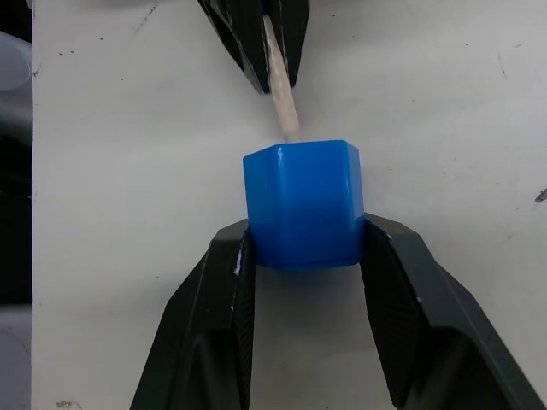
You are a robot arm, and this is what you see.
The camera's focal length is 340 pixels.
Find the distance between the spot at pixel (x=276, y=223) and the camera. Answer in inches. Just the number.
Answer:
3.2
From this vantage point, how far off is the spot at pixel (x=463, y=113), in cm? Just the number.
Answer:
11.4
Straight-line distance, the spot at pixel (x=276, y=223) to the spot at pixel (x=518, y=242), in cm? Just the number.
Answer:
7.8
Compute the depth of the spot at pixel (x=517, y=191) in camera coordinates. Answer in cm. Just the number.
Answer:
10.6
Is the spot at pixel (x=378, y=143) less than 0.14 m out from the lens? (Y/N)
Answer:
Y.
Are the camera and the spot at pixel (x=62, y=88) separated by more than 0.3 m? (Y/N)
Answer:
N.
